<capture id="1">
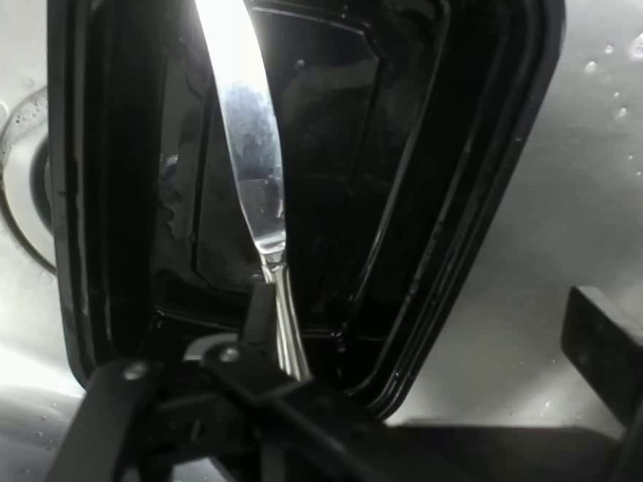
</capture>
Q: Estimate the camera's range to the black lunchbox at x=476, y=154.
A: Approximately 188 mm.
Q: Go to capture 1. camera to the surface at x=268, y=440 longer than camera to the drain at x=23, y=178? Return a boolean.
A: False
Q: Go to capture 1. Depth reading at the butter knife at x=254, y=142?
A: Approximately 201 mm.
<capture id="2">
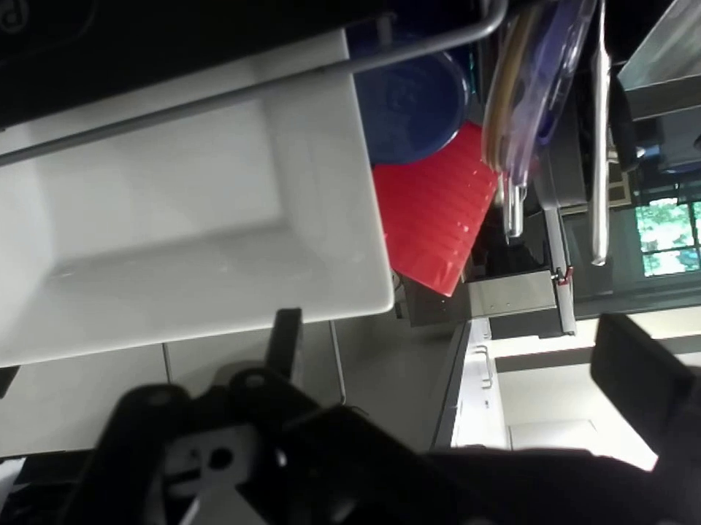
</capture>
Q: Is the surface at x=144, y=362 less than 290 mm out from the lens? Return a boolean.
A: False
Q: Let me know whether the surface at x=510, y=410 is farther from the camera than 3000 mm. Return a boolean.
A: True
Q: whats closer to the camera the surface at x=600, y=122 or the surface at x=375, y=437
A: The surface at x=375, y=437.
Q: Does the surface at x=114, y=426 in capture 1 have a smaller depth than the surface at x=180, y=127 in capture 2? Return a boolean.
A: True
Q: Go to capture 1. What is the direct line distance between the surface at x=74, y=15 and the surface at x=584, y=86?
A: Approximately 192 mm.
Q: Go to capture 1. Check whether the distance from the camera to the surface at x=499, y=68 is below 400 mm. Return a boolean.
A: True
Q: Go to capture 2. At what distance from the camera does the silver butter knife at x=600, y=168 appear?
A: Approximately 272 mm.
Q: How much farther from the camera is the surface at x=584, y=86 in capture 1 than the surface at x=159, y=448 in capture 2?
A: 127 mm.
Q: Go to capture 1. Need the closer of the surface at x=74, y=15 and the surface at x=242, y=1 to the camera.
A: The surface at x=74, y=15.
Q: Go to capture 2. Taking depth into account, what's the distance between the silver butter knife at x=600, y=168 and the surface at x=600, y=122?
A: Approximately 24 mm.
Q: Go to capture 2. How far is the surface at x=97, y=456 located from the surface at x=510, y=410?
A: Approximately 4694 mm.
